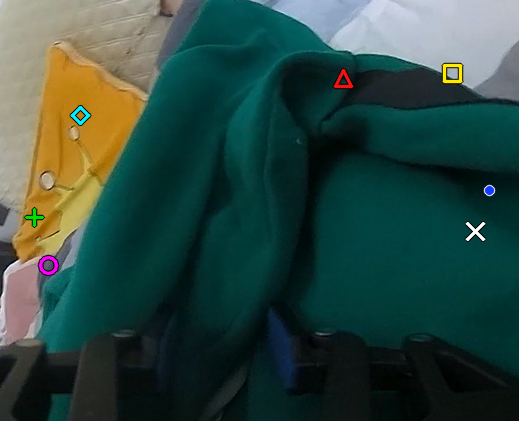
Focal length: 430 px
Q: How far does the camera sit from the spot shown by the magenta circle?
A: The camera is 0.863 m from the spot shown by the magenta circle.
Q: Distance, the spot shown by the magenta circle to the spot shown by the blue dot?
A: Just about 0.928 m.
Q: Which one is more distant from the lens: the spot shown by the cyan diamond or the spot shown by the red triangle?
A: the spot shown by the cyan diamond
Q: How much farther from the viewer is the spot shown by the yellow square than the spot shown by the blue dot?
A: 0.084 m behind.
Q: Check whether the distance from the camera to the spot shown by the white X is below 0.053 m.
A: No.
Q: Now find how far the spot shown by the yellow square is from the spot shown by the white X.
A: Approximately 0.118 m.
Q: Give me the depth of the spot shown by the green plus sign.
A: 1.025 m.
